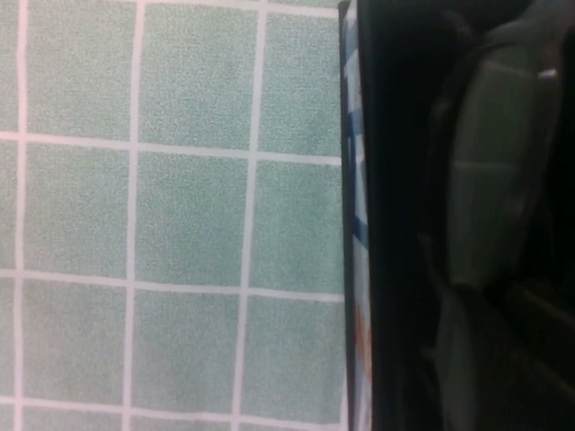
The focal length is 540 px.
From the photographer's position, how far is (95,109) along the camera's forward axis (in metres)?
0.192

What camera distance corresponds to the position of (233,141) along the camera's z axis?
193 millimetres

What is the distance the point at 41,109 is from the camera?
0.192m

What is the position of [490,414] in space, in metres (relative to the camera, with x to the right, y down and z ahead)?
(0.023, 0.021, 0.062)

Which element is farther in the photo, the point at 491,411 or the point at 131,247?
the point at 131,247

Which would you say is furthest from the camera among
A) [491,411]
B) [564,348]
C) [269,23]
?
[269,23]

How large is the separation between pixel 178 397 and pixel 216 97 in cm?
11.2

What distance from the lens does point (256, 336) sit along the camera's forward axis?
0.203 metres

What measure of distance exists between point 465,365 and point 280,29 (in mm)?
143

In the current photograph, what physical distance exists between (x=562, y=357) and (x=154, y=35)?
159 mm

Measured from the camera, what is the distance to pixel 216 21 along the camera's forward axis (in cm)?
18.8

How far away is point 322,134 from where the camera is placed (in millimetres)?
193

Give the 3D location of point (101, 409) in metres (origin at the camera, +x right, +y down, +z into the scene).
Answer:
(-0.069, 0.069, 0.206)

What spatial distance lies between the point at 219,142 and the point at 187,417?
104 mm

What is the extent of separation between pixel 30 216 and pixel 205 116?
72mm

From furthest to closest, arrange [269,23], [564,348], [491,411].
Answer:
[269,23] → [564,348] → [491,411]

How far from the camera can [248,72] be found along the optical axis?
19.0 cm

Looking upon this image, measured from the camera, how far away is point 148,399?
0.676ft

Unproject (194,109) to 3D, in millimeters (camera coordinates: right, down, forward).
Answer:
(-32, -41, 192)

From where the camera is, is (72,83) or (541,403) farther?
(72,83)

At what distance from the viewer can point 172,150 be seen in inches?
7.62

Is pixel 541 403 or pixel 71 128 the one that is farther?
pixel 71 128

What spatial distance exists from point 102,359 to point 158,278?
3.7cm
